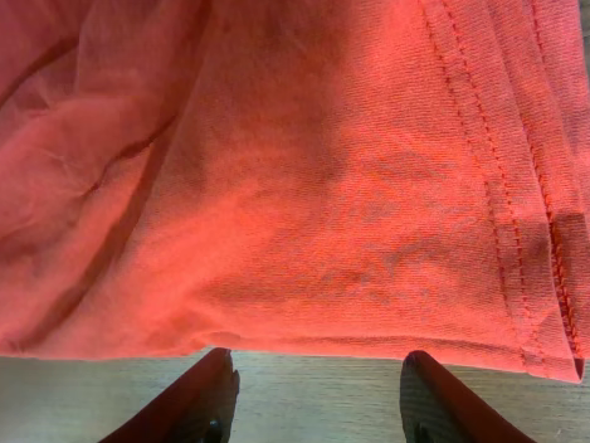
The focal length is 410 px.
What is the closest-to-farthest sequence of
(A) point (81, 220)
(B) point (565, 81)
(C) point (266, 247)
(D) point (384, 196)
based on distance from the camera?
(B) point (565, 81), (D) point (384, 196), (C) point (266, 247), (A) point (81, 220)

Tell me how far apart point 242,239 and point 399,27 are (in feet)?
0.277

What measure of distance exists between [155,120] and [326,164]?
6.4cm

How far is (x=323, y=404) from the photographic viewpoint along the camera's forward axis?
0.675 feet

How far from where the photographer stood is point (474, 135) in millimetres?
107

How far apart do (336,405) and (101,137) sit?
0.161 meters

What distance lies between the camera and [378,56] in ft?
0.346

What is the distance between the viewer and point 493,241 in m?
0.119

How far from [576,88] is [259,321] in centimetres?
12.8

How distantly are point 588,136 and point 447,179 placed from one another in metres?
0.036

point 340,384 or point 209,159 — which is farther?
point 340,384

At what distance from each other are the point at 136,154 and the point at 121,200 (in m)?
0.022

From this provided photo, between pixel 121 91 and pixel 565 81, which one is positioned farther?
pixel 121 91

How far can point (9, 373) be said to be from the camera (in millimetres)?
350

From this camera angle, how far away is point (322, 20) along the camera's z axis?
10.8 centimetres

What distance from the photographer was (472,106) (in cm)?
10.4

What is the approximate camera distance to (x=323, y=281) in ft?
0.470

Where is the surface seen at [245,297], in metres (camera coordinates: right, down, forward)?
(-0.019, 0.029, 0.158)

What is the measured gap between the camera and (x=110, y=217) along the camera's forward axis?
0.168 meters

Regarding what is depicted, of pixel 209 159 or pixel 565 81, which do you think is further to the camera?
pixel 209 159

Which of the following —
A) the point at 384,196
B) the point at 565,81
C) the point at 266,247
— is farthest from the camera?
the point at 266,247

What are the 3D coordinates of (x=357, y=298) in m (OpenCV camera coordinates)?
(0.022, 0.027, 0.142)

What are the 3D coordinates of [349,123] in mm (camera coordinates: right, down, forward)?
(16, -28, 116)
